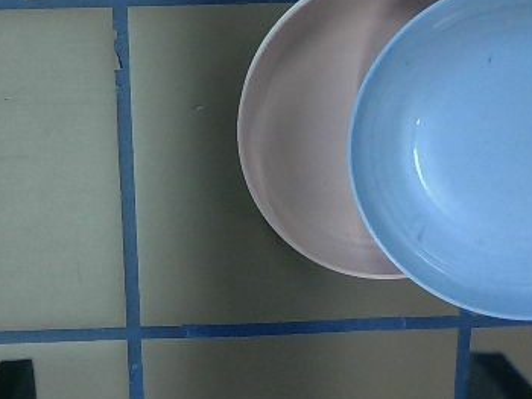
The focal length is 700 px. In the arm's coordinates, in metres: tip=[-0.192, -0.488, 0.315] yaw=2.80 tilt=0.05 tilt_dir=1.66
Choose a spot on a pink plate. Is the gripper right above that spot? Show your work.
Pink plate: pixel (313, 59)
Where the gripper would land: (202, 127)
Gap right in the picture ≈ 0.075 m
Gap up in the picture ≈ 0.046 m
Picture right, in the arm's axes = (cos(yaw), sin(yaw)) = (cos(2.80), sin(2.80)) = (-0.942, 0.335)
Picture up, in the arm's axes = (-sin(yaw), cos(yaw)) = (-0.335, -0.942)
Move = gap right · picture right + gap up · picture up = 0.075 · (-0.942, 0.335) + 0.046 · (-0.335, -0.942) = (-0.086, -0.018) m
Target = tip + move = (-0.192, -0.488) + (-0.086, -0.018) = (-0.278, -0.506) m
Distance to move = √((-0.086)² + (-0.018)²) = 0.088 m
Lined up (within 0.02 m)? 0.088 ≥ 0.02, so no
